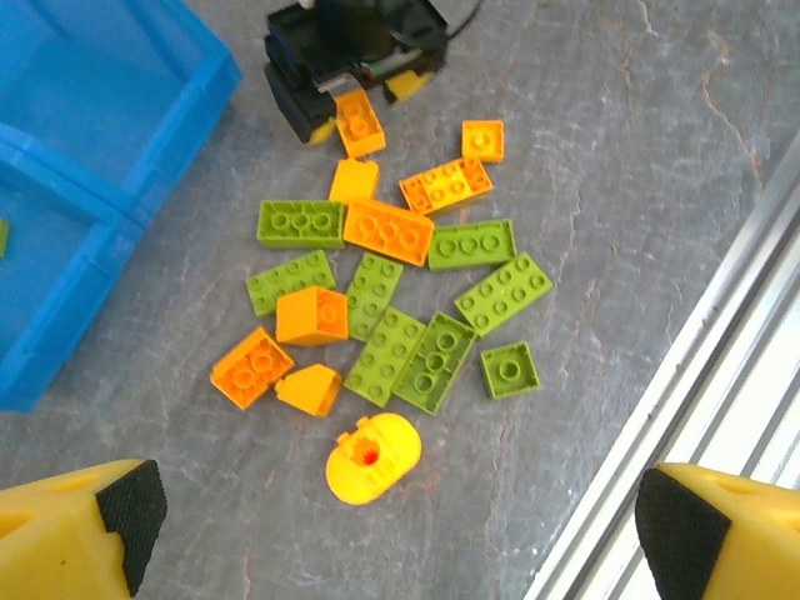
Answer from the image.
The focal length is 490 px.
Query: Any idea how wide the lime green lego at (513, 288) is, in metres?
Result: 0.032 m
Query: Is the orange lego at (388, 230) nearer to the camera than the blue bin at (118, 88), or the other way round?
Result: the orange lego
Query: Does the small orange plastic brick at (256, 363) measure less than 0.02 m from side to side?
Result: no
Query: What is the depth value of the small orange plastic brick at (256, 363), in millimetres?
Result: 343 mm
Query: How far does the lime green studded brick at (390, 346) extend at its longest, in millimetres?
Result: 62 mm
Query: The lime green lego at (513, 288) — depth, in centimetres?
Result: 34.3 cm
